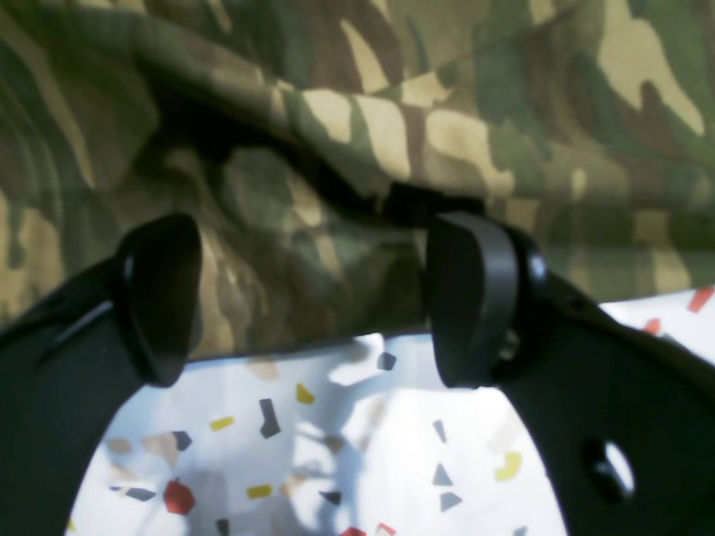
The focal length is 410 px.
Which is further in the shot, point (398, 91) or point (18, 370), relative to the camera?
point (398, 91)

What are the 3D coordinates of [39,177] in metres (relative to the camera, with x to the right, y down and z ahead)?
(-0.111, -0.032, 0.131)

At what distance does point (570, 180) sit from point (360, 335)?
8.1 cm

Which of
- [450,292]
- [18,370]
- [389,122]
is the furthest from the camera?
[389,122]

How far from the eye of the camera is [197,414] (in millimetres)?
145

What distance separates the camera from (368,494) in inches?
5.81

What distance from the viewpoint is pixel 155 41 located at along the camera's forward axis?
0.11 m

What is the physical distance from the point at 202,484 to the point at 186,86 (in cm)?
14.2

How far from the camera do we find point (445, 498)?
14.6 centimetres

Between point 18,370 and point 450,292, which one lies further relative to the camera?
point 450,292

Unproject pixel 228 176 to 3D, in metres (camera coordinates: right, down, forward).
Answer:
(-0.043, -0.030, 0.130)

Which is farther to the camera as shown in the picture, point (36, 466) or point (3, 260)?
point (3, 260)

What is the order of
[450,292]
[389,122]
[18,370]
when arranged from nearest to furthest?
1. [18,370]
2. [450,292]
3. [389,122]

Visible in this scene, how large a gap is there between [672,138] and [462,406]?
10.9cm

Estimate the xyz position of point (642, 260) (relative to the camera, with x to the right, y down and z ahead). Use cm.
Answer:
(9.3, -0.3, 14.1)

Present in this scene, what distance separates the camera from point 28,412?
0.06 m

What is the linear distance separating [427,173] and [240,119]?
60mm

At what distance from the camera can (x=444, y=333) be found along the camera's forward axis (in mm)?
91

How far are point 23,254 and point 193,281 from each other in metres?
0.09

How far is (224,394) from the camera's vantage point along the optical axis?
143mm

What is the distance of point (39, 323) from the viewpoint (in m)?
0.06

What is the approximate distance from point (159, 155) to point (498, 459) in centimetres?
15.5

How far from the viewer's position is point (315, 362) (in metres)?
0.14
